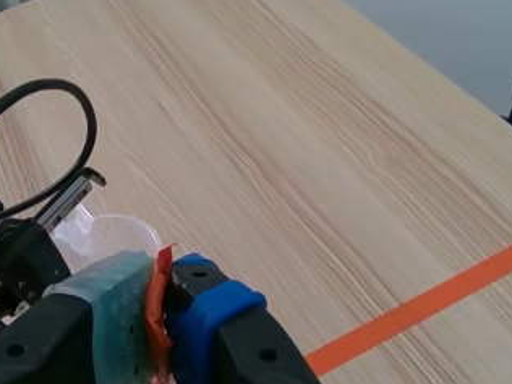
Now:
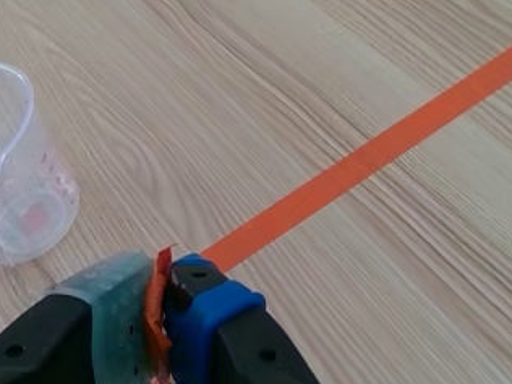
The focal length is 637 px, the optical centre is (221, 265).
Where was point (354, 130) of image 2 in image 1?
[389, 294]
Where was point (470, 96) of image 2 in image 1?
[479, 280]
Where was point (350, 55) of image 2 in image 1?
[390, 232]
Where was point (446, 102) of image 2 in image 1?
[460, 282]
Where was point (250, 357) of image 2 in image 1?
on the gripper
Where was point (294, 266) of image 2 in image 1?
out of view
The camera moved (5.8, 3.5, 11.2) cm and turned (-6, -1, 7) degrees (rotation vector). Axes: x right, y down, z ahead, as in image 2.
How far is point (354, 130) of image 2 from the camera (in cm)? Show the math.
Match in image 1: (389, 294)
Lens distortion: small
With the camera's turn undone = (389, 294) rotated by (6, 1, -7) degrees = (400, 206)
Shift in y = 206 − 130 = 76 px
Pixels from centre = 206 − 265 = -59 px
Depth = (focal length × move down − pixels from centre × move ahead) ÷ shift = (637 × 3.5 − (-59) × 11.2) ÷ 76 = (2229.5 − (-660.8)) ÷ 76 = 2890.3 ÷ 76 = 38.0 cm
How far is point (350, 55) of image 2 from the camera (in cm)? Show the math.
Match in image 1: (390, 232)
Lens distortion: small
With the camera's turn undone = (390, 232) rotated by (6, 1, -7) degrees = (395, 143)
Shift in y = 143 − 55 = 88 px
Pixels from centre = 143 − 265 = -122 px
Depth = (focal length × move down − pixels from centre × move ahead) ÷ shift = (637 × 3.5 − (-122) × 11.2) ÷ 88 = (2229.5 − (-1366.4)) ÷ 88 = 3595.9 ÷ 88 = 40.9 cm
